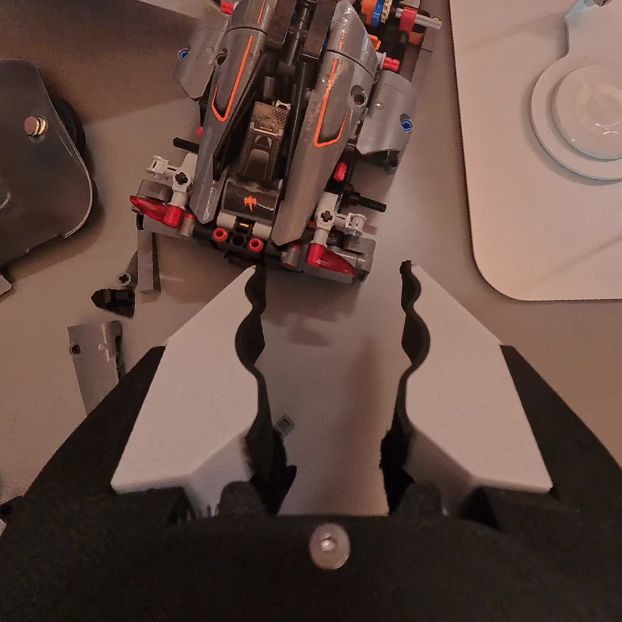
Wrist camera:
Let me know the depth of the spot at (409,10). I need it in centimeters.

18.6 centimeters.

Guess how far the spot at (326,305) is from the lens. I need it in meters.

0.197 meters.

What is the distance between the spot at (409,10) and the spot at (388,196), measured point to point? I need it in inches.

3.9 inches.

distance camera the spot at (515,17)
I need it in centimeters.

21.6 centimeters.

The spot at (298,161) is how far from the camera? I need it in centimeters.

14.6 centimeters.

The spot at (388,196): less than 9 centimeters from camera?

No.

